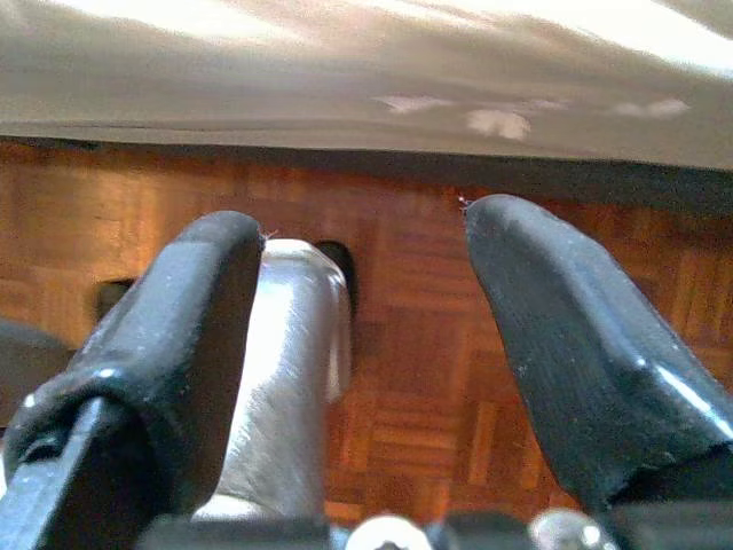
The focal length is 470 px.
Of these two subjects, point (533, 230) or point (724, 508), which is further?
point (533, 230)

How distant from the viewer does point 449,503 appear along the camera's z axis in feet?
2.348

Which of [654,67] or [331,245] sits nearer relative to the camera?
[654,67]

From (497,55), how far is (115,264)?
0.599 metres

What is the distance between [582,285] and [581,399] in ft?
0.051

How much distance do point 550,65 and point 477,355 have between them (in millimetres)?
496

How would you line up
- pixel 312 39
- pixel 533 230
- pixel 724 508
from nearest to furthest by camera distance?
pixel 724 508
pixel 533 230
pixel 312 39

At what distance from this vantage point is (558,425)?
68 mm

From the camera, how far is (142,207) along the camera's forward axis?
631 millimetres

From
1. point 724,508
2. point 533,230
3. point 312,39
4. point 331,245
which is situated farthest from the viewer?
point 331,245

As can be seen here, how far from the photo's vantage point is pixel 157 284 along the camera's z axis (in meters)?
0.064

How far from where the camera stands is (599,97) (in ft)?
0.845

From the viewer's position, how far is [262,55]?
0.771 ft

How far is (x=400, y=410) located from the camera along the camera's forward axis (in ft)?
2.247

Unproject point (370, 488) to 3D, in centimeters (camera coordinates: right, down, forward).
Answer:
(0.7, 33.5, 71.3)

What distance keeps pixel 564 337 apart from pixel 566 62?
0.695 feet

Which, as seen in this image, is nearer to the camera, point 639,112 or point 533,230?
point 533,230

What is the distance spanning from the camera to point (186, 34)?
22.8 centimetres

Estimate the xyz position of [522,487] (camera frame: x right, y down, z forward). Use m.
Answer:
(0.241, 0.331, 0.707)

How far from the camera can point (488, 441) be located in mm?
691

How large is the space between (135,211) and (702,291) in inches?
32.19

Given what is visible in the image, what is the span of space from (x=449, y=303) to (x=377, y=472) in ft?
0.938

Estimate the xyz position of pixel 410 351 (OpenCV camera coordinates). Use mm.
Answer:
(64, 115, 669)
